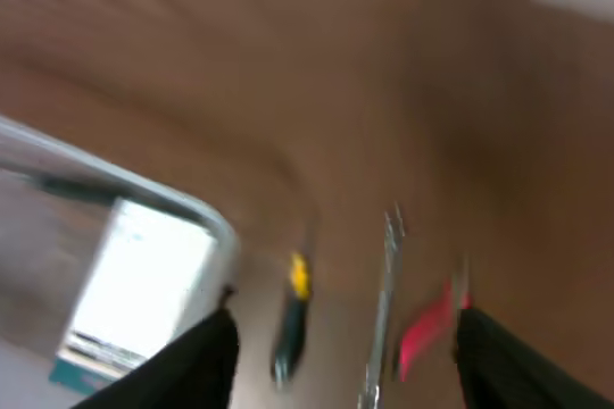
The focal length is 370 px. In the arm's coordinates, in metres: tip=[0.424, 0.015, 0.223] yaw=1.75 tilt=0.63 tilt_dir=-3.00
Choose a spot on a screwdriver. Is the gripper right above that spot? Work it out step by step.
Screwdriver: at (293, 324)
Going straight down, the gripper lands at: (337, 295)
Error right in the image ≈ -0.037 m
Error up in the image ≈ -0.025 m
Image right, in the arm's axes = (cos(yaw), sin(yaw)) = (cos(1.75), sin(1.75)) = (-0.178, 0.984)
Image up, in the arm's axes = (-sin(yaw), cos(yaw)) = (-0.984, -0.178)
Move = error right × image right + error up × image up = -0.037 × (-0.178, 0.984) + (-0.025) × (-0.984, -0.178) = (0.031, -0.032) m
New position = tip + move = (0.424, 0.015) + (0.031, -0.032) = (0.455, -0.017) m
Length of the move = √(0.031² + (-0.032)²) = 0.045 m
Lined up (within 0.02 m)? 0.045 ≥ 0.02, so no
